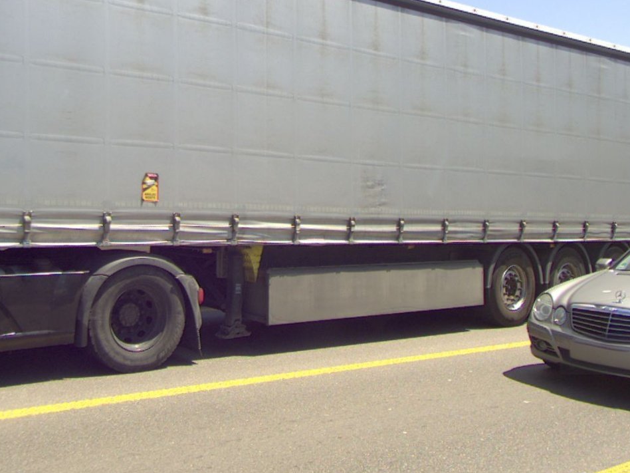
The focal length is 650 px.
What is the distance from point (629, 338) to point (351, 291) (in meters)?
2.67

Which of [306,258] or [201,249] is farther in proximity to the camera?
[201,249]

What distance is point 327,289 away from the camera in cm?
737

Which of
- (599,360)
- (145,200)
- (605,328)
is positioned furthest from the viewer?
(599,360)

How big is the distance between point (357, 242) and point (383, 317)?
4.89 ft

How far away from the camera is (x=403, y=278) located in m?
8.21

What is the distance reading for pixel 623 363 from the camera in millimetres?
7066

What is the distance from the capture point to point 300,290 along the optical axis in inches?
291

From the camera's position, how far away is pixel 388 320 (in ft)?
30.1

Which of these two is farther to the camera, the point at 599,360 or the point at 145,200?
the point at 599,360

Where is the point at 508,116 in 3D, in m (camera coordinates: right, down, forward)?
(2.54, -1.56, 9.39)

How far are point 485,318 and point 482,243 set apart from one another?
1.06 metres

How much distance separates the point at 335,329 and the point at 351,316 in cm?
102

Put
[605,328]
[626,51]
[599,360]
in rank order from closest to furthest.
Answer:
[605,328], [599,360], [626,51]

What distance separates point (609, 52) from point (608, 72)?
1.00 feet

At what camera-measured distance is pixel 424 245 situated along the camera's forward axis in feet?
30.5

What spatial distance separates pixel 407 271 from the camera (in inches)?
327

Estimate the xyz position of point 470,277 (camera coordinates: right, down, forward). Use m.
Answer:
(1.98, 0.51, 9.09)

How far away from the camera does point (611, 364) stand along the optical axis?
23.1 feet

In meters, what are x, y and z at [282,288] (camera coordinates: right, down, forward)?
(-0.37, 0.54, 7.13)

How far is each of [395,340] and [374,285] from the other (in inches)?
25.4

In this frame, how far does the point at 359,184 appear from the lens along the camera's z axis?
299 inches
